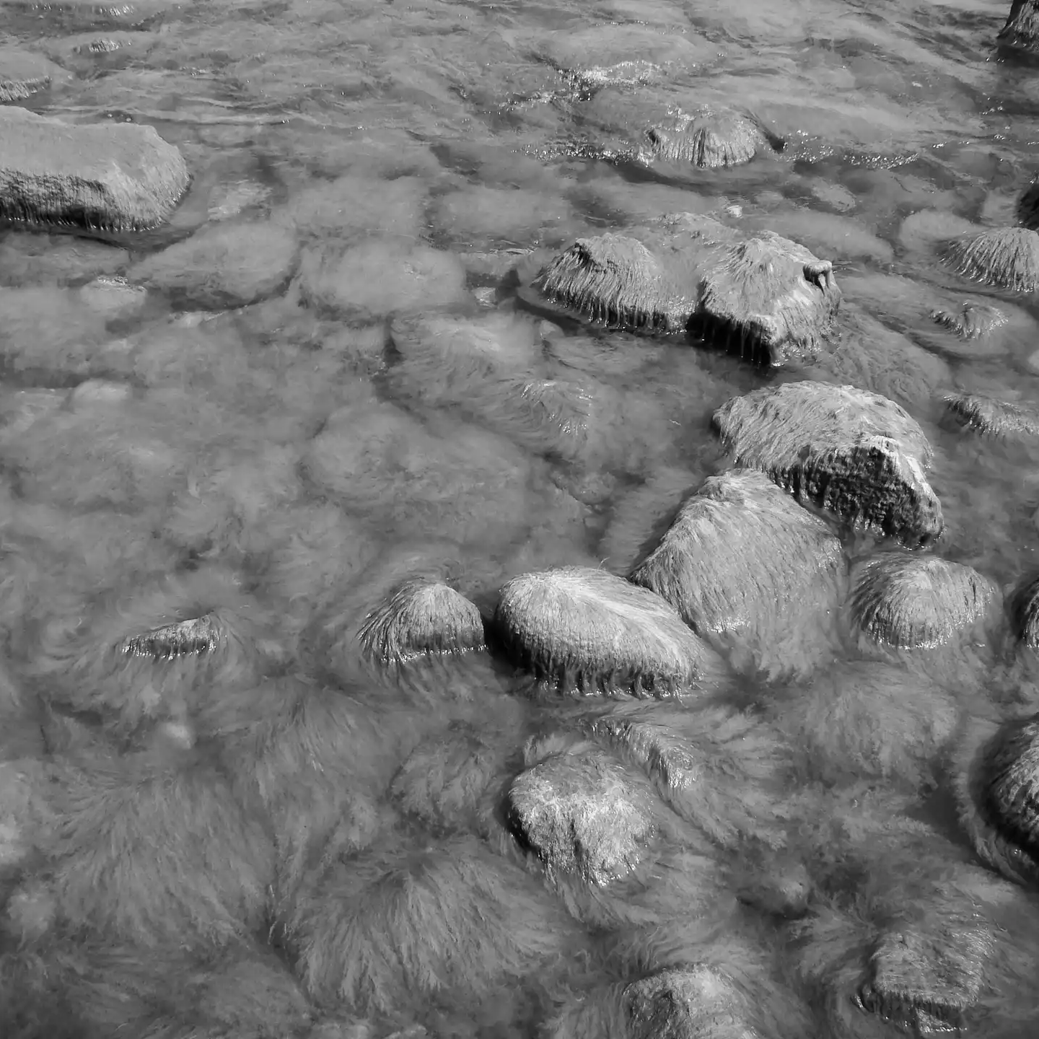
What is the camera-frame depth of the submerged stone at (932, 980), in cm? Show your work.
Edges: (861, 984), (984, 984)
True span parallel to the image plane ~ 28.2 cm
Span in the image = 984 - 861 = 123 px
Focal length ~ 990 px
Distance = focal length * true span / span in the image = 990 * 28.2 / 123 = 227.0 cm
